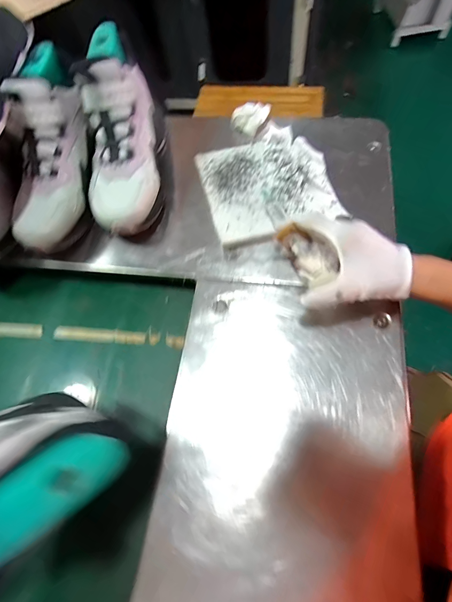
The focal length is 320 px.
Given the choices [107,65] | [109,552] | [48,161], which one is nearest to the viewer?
[109,552]

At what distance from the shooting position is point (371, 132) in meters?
0.466

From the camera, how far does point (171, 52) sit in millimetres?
1288

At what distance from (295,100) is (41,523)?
3.454ft

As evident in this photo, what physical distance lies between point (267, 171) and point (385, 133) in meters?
0.190

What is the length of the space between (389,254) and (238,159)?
24.7 centimetres

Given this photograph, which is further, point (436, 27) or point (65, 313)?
point (436, 27)

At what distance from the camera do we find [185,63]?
133.7 cm

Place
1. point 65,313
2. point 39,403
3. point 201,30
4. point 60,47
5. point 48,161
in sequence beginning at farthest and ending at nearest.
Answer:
point 201,30
point 60,47
point 65,313
point 48,161
point 39,403

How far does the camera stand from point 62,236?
0.418m

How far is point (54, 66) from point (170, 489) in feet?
1.643

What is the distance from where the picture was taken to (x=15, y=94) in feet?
1.166

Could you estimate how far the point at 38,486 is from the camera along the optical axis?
184mm

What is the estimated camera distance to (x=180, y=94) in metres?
1.413

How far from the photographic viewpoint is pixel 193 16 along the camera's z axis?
1.202 metres

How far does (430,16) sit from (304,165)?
2.117 m

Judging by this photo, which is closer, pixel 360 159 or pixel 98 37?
pixel 98 37

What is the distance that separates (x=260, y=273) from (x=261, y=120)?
25.5 centimetres

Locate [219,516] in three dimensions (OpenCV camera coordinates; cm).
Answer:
(-0.6, 19.6, 29.4)

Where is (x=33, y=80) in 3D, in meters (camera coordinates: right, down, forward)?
(-0.213, -0.245, 0.359)

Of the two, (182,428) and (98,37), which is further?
(98,37)

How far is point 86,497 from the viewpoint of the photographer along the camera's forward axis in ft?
0.632

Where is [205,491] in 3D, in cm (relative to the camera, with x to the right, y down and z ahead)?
(-1.9, 17.9, 30.3)
